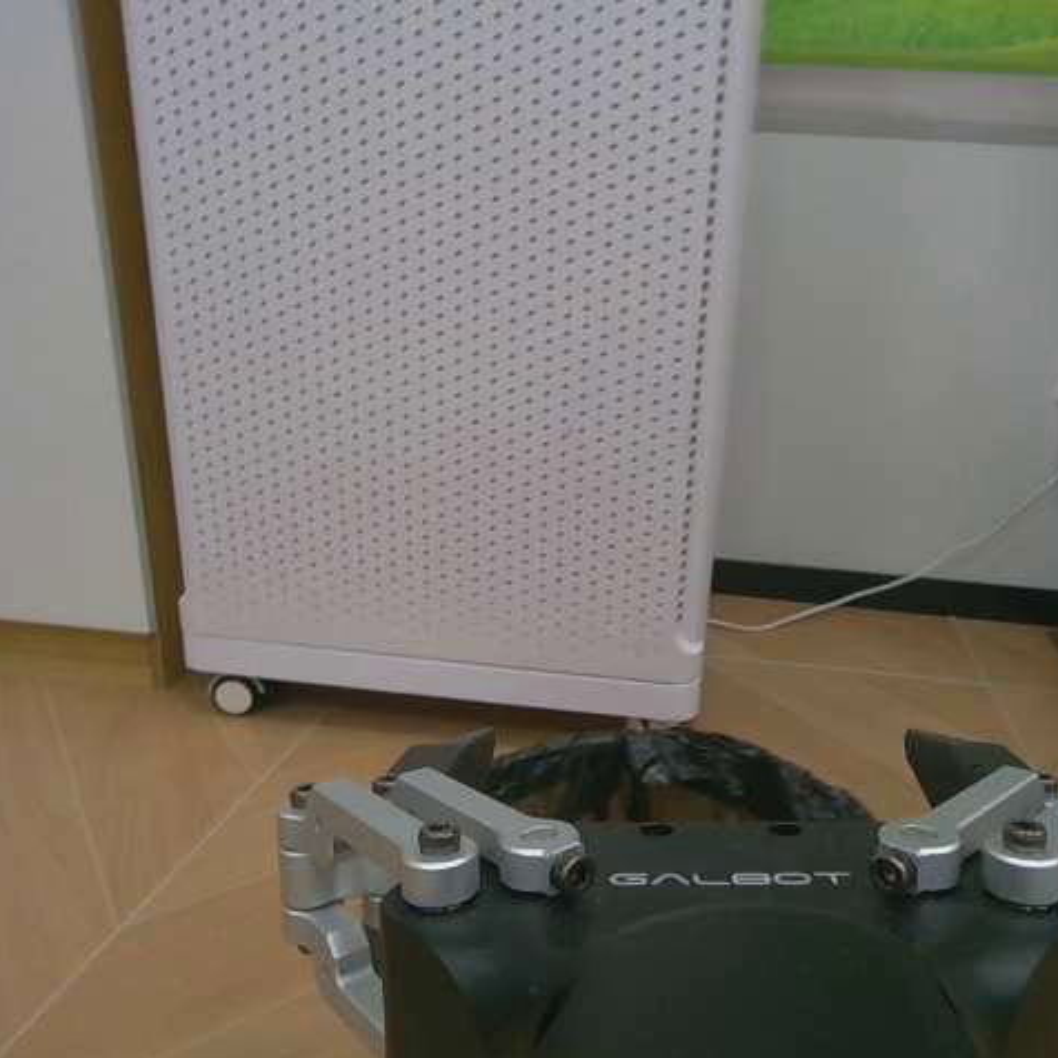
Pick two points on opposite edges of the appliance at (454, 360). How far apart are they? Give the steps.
True size ≈ 54.9 cm
Edges: (161, 360), (723, 360)
Apparent size = 723 − 161 = 562 px
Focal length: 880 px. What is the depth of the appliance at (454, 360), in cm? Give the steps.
Distance from the camera = focal length × true size ÷ apparent size = 880 × 54.9 ÷ 562 = 86.0 cm
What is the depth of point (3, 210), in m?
0.846
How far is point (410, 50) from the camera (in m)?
0.747
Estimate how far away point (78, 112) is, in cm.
81.1
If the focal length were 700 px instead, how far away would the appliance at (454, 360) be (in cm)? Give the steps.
Distance from the camera = focal length × true size ÷ apparent size = 700 × 54.9 ÷ 562 = 68.4 cm
